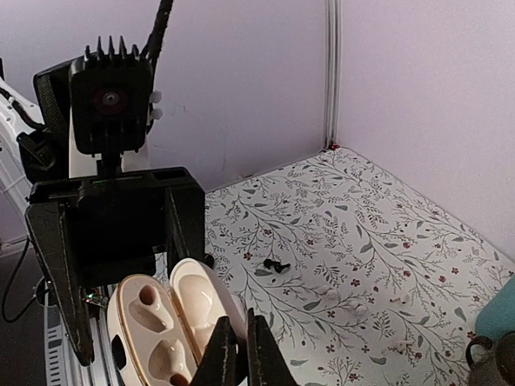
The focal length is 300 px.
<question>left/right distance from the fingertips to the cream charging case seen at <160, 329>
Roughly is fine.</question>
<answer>3 centimeters left</answer>
